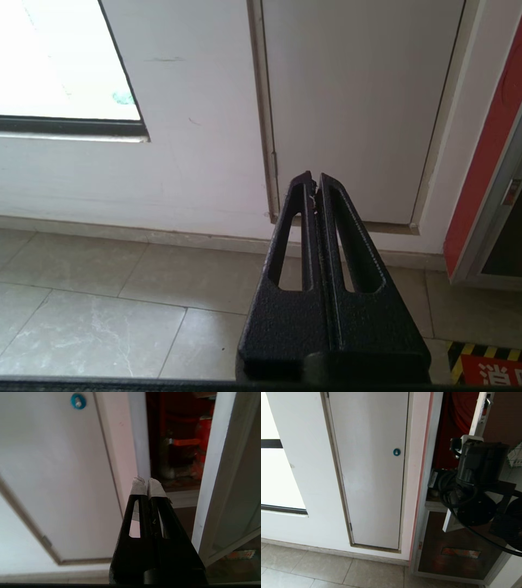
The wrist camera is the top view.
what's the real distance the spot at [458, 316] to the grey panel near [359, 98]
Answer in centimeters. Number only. 83.6
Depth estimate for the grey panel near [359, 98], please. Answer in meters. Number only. 1.025
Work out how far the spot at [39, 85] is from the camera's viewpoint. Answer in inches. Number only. 51.1
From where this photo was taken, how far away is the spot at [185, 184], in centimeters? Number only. 135.6
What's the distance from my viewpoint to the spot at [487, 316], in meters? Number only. 1.190
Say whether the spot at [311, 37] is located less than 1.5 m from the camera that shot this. yes
